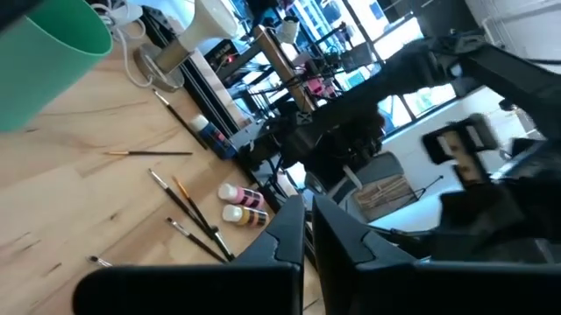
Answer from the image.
Query: Is the spot at pixel (317, 46) or the spot at pixel (247, 107) the nearer one?
a: the spot at pixel (317, 46) b: the spot at pixel (247, 107)
Result: b
Query: Which is the more faraway one, the spot at pixel (88, 140) or the spot at pixel (483, 165)?
a: the spot at pixel (483, 165) b: the spot at pixel (88, 140)
Result: b
Query: Where along the depth axis is the spot at pixel (465, 17), counting from the camera?
a: 412 cm b: 201 cm c: 288 cm d: 140 cm
Result: a
Query: Check whether the spot at pixel (244, 94) lies at a greater depth than the spot at pixel (404, 24).
a: No b: Yes
Result: a
Query: How far would I have to move to get from the spot at pixel (317, 46) to the spot at pixel (465, 17) in a straight line?
a: 155 cm b: 100 cm c: 240 cm
Result: c
